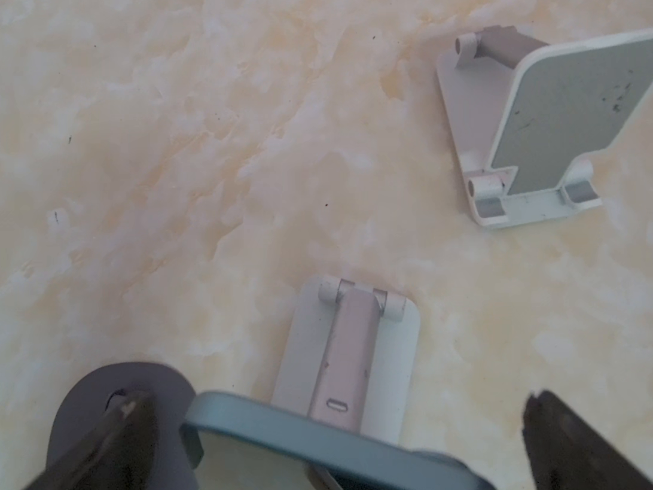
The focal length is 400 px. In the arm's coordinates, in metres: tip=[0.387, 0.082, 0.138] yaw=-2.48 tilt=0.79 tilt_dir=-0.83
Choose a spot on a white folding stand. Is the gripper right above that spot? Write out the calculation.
White folding stand: pixel (349, 349)
Going straight down, the gripper lands at: (331, 417)
Error right in the image ≈ 0.001 m
Error up in the image ≈ 0.011 m
Image right, in the arm's axes = (cos(yaw), sin(yaw)) = (cos(-2.48), sin(-2.48)) = (-0.789, -0.614)
Image up, in the arm's axes = (-sin(yaw), cos(yaw)) = (0.614, -0.789)
Move = error right × image right + error up × image up = 0.001 × (-0.789, -0.614) + 0.011 × (0.614, -0.789) = (0.006, -0.009) m
Goal = tip + move = (0.387, 0.082) + (0.006, -0.009) = (0.393, 0.073) m
Length of the move = √(0.006² + (-0.009)²) = 0.011 m
Lined up (within 0.02 m)? 0.011 < 0.02, so yes
